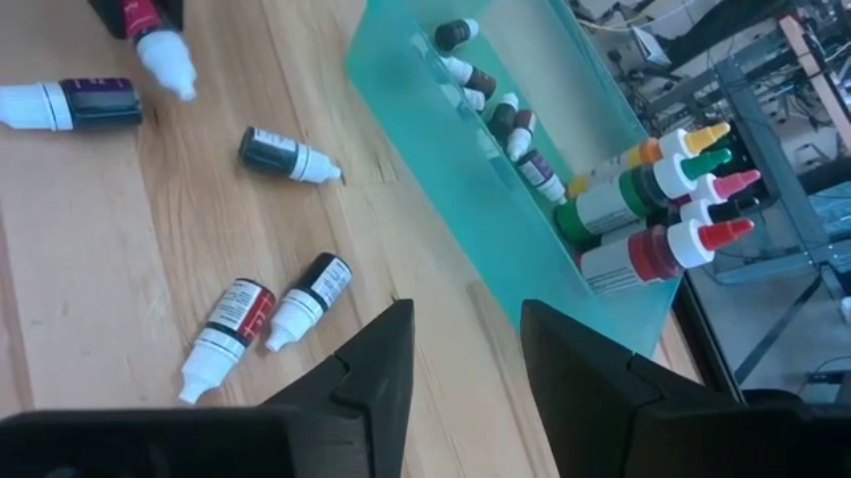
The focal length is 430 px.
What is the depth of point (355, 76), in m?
0.262
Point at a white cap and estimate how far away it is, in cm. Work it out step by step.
Position in the image: (161, 48)
Edge pixels: (157, 77), (188, 51)
Size in the image = sqrt((188 - 157)**2 + (77 - 51)**2) = 40 px
Real size ~ 1.7 cm
Depth = focal length * real size / size in the image = 430 * 1.7 / 40 = 18.3 cm
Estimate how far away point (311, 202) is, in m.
0.222
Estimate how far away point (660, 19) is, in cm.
308.9
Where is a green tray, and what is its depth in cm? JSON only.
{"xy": [529, 48], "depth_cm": 37.0}
